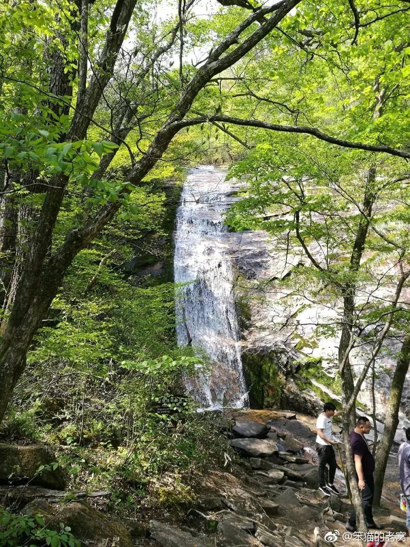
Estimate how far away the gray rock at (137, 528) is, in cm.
344.5
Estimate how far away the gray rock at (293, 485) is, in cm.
671.5
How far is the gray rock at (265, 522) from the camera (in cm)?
471.1
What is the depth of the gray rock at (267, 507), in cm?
526.2
